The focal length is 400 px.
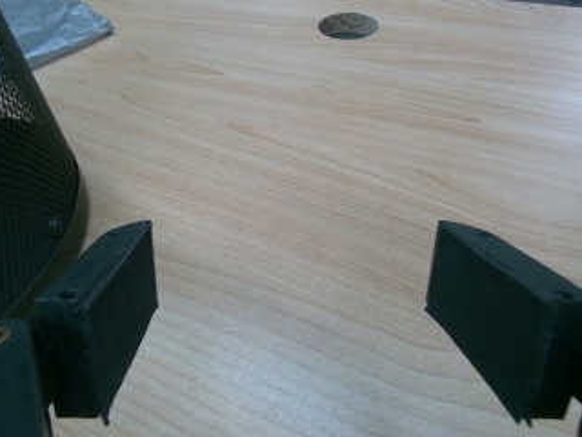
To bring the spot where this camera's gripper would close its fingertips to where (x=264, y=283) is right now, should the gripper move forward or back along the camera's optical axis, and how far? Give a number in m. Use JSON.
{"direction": "forward", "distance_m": 0.069}

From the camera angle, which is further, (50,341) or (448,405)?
(448,405)

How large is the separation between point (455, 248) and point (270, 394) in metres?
0.097

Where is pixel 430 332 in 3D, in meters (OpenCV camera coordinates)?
(0.057, 0.047, 0.167)

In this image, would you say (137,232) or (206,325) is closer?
(137,232)

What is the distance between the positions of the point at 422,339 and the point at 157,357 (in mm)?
109

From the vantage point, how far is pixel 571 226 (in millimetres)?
200

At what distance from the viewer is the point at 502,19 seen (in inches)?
13.33

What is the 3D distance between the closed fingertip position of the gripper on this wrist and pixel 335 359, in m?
0.069

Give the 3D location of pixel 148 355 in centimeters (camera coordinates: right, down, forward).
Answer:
(-6.0, 5.7, 16.0)

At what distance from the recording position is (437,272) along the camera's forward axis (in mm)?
96

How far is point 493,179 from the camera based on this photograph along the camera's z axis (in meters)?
0.221

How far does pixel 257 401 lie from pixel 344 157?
5.59 inches

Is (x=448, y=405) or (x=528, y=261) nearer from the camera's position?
(x=528, y=261)

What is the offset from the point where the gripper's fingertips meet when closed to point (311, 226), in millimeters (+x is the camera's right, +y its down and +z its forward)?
(11, -4, 89)

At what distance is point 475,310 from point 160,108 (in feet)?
0.811

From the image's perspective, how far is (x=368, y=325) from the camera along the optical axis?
169mm

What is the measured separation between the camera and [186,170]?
0.230m

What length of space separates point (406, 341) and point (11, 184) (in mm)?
178

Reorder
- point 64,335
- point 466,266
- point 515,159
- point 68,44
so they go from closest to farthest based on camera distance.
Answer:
point 64,335 → point 466,266 → point 515,159 → point 68,44

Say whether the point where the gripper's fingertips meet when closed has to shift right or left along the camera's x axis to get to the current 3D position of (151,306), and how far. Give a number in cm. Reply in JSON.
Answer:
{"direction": "left", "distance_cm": 3.3}

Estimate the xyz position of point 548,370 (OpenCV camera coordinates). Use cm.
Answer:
(4.3, 2.6, 7.0)

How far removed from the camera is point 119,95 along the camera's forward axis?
0.928 feet

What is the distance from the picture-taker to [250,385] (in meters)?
0.153

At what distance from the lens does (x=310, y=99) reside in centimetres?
27.2

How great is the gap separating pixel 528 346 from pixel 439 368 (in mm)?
95

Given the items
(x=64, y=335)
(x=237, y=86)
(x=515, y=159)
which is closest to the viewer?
(x=64, y=335)
